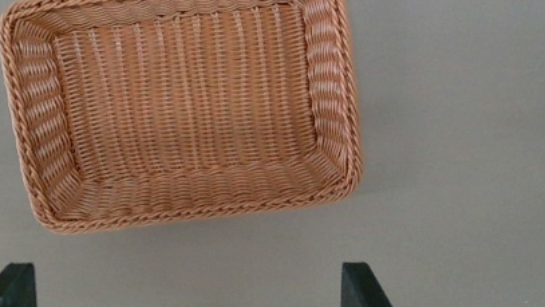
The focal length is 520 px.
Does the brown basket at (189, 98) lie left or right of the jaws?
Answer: left
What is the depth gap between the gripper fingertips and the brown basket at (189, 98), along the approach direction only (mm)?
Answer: approximately 405 mm
